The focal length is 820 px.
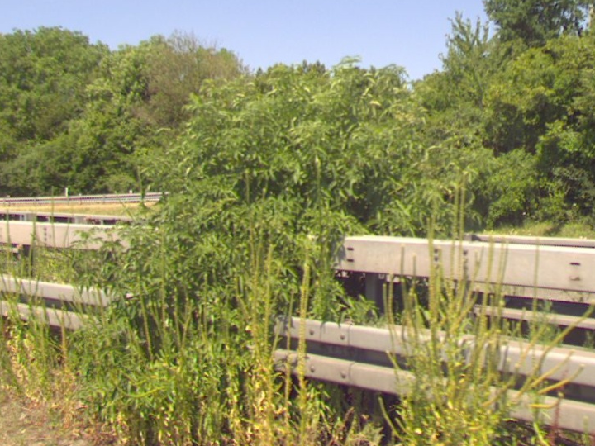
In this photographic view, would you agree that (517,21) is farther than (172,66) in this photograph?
No

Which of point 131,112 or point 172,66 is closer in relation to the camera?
point 172,66

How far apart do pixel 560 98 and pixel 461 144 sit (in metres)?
25.8

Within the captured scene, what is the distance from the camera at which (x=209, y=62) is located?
7019 cm

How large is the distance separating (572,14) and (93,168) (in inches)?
1762

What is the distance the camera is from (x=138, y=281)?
28.3ft

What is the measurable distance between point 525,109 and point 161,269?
79.2 feet

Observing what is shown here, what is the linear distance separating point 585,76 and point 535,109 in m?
2.41

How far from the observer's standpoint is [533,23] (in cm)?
5042

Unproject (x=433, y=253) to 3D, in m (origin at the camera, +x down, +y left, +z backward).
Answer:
(0.15, -0.67, -4.00)

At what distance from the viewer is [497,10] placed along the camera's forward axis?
2033 inches

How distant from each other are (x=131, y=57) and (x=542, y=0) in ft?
131

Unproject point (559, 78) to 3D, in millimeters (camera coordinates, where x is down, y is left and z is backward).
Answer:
(-5392, -10064, -30484)

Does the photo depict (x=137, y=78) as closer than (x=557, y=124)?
No

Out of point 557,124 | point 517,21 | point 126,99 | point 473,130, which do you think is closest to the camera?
point 473,130

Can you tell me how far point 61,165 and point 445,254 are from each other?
79.4 metres

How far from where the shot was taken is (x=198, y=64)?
7076 centimetres

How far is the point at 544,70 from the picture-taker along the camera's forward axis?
94.1ft

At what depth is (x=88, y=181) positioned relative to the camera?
77.7 metres

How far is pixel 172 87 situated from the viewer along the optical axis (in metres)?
69.6

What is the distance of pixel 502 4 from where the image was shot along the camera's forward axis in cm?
5170

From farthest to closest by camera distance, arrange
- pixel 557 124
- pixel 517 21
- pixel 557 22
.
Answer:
pixel 557 22
pixel 517 21
pixel 557 124

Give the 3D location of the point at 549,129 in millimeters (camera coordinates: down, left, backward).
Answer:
(-3225, -8987, -28390)
